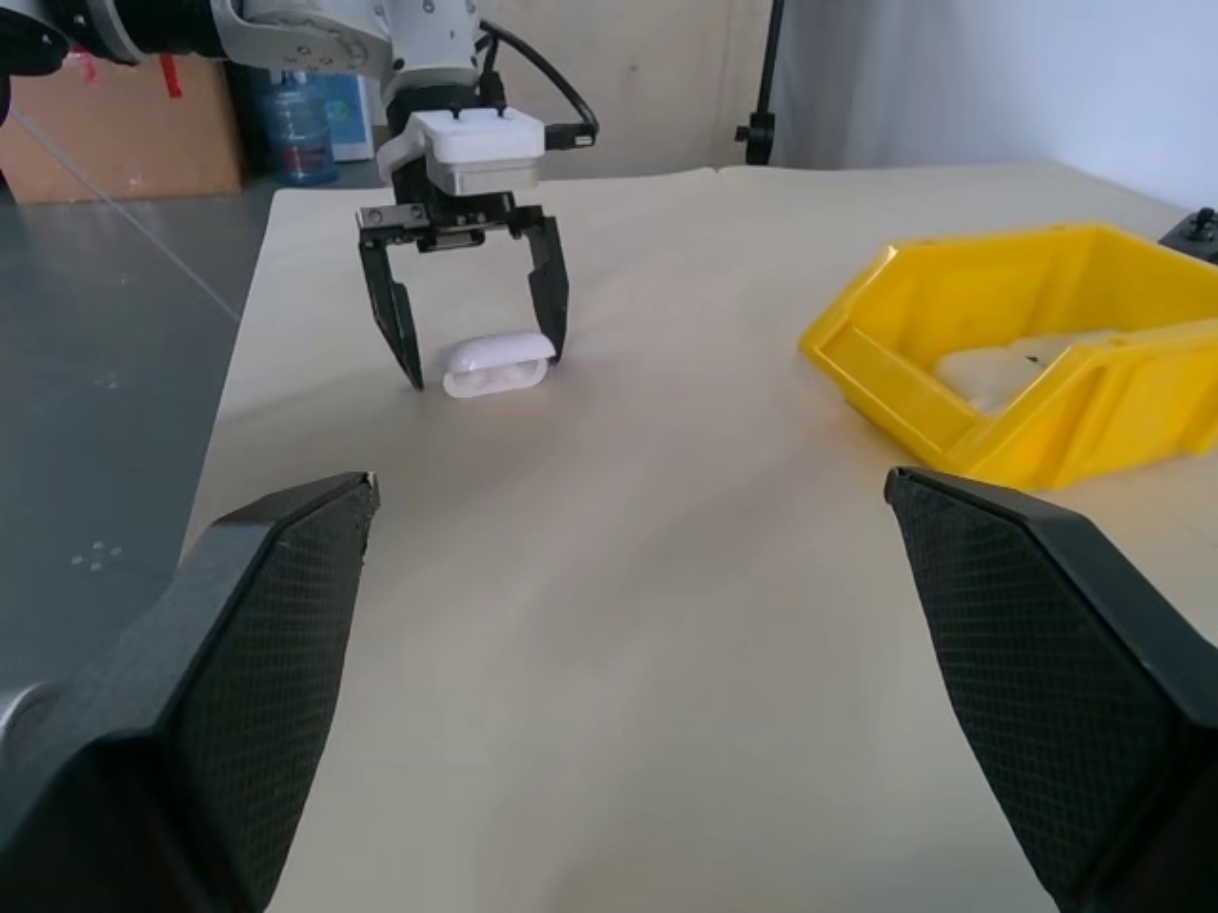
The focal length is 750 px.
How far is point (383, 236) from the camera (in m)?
0.35
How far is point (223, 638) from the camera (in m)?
0.06
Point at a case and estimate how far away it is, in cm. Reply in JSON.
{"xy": [499, 360], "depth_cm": 38.9}
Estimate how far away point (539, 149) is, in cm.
32.8
